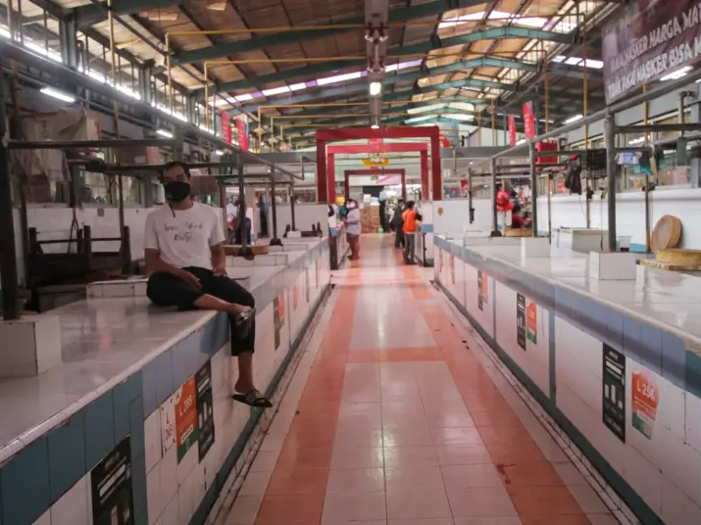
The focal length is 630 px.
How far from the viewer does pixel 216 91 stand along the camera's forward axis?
43.7ft

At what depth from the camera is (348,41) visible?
12.2 metres

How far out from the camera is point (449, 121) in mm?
23916

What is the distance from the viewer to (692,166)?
26.7ft

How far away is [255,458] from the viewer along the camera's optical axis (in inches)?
148

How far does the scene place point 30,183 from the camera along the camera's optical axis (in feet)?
20.6

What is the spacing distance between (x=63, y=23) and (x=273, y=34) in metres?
3.58

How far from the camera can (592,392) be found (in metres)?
3.26

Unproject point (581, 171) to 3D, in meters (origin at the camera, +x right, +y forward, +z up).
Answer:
(2.72, 7.40, 1.07)

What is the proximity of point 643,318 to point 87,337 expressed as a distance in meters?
2.41

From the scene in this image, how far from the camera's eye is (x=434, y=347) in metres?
6.48

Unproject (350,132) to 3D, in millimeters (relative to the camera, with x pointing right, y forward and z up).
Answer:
(1, 12587, 2588)

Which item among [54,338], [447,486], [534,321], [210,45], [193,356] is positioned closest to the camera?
[54,338]

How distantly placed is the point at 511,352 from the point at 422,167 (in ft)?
31.7

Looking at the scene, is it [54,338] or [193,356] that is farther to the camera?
[193,356]

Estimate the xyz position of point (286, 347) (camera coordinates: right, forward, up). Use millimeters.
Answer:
(-584, 5803, -778)

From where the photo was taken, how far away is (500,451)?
375 centimetres

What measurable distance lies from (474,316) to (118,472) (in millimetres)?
5679

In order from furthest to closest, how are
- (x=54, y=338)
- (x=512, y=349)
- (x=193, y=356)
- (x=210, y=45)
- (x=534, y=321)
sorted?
(x=210, y=45), (x=512, y=349), (x=534, y=321), (x=193, y=356), (x=54, y=338)

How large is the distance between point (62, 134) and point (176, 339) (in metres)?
3.17

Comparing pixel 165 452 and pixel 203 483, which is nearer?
pixel 165 452

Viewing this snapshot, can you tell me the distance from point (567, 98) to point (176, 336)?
631 inches

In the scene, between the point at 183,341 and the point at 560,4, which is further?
the point at 560,4
